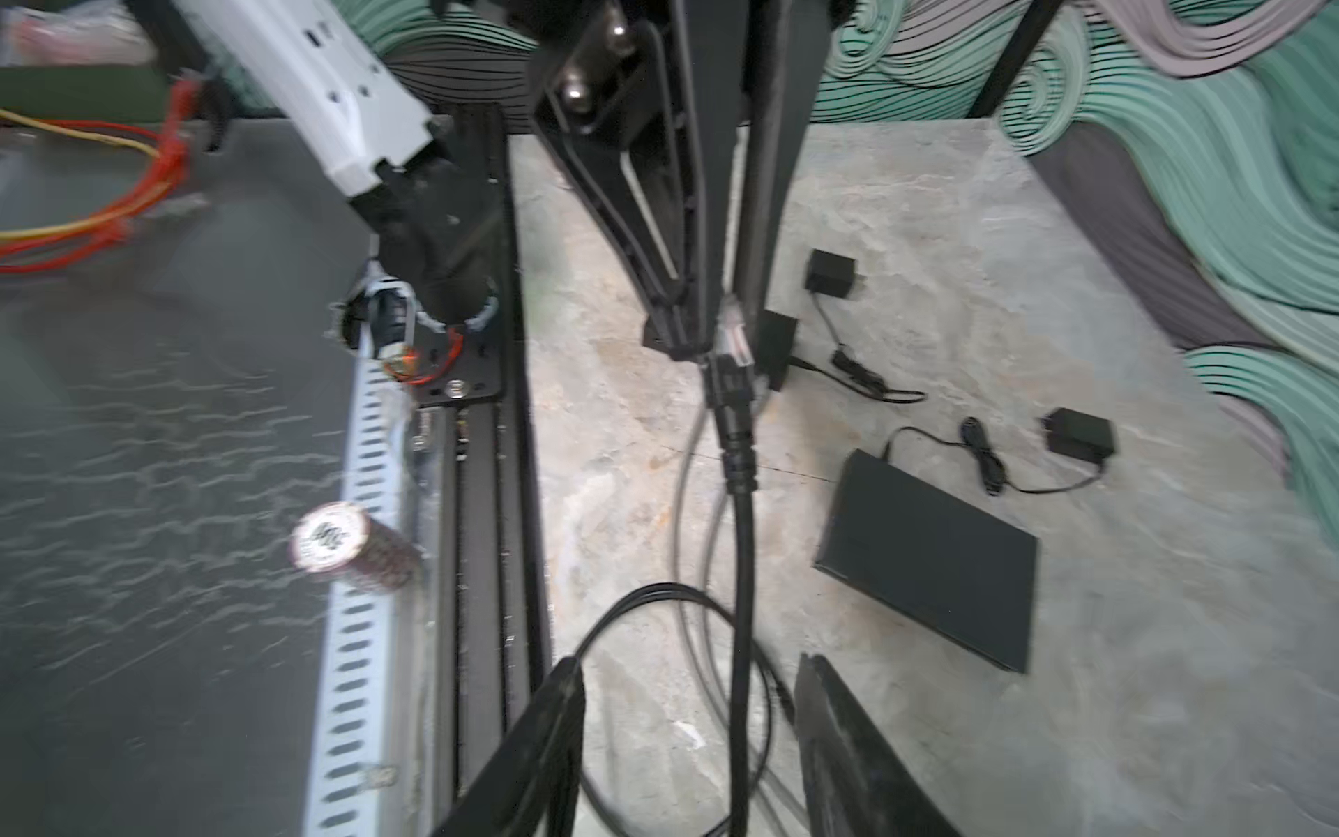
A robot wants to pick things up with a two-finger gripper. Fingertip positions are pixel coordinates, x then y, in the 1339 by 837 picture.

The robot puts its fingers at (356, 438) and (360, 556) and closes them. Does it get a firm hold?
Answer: No

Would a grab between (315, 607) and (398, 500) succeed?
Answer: Yes

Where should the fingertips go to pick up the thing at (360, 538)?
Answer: [[323, 598], [391, 506]]

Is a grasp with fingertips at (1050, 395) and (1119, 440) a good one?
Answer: No

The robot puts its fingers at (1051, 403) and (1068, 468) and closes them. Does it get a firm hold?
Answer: Yes

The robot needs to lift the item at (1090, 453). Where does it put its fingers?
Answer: [[1041, 413], [1110, 464]]

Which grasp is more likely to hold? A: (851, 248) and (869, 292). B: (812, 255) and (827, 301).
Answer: B

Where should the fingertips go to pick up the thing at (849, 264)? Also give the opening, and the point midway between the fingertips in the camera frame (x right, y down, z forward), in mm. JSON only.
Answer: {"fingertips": [[786, 269], [863, 276]], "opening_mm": 88, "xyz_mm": [150, -143, 522]}

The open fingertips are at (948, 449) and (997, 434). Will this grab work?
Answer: Yes

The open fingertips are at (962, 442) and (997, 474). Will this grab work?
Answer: No

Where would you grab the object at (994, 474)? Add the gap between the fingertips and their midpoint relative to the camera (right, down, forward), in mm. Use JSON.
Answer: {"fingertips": [[953, 416], [1011, 502]], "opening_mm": 86, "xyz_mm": [270, 40, 438]}

